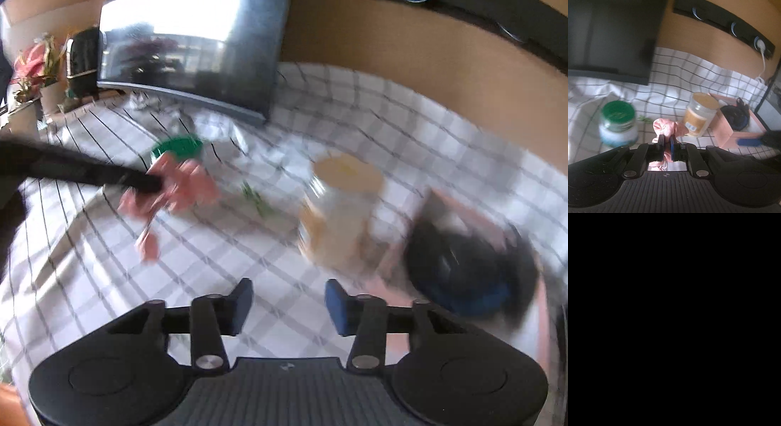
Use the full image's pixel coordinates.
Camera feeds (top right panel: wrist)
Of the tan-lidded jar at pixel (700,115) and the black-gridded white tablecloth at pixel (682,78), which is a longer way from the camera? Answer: the black-gridded white tablecloth
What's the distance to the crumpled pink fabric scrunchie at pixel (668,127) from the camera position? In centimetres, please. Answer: 14.5 centimetres
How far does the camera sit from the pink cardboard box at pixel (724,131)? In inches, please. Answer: 12.1 inches
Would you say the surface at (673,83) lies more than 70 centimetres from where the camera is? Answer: no
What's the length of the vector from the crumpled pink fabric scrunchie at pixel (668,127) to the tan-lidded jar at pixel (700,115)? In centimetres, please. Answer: 15.4 centimetres
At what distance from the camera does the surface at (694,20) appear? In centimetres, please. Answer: 34.5 centimetres
